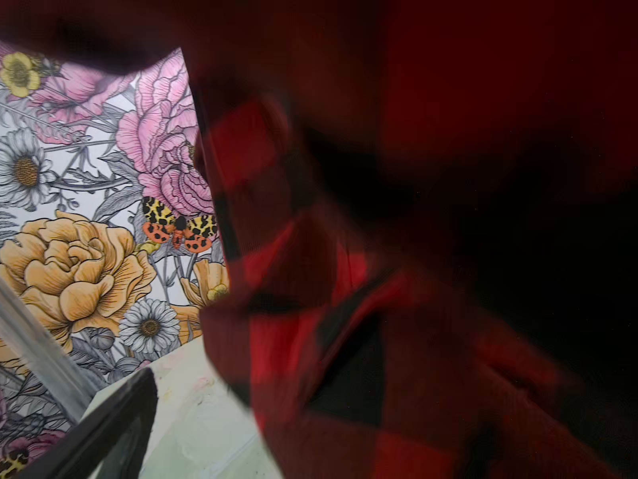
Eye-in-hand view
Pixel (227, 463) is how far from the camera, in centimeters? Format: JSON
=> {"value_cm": 30.4}
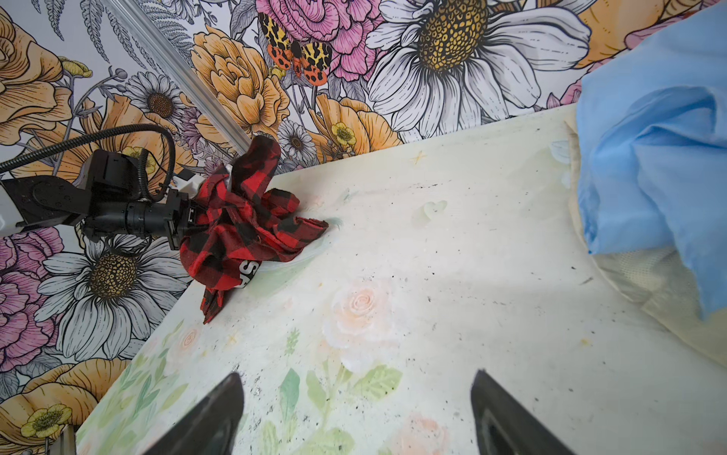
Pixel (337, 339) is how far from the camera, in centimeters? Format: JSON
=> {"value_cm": 31.1}
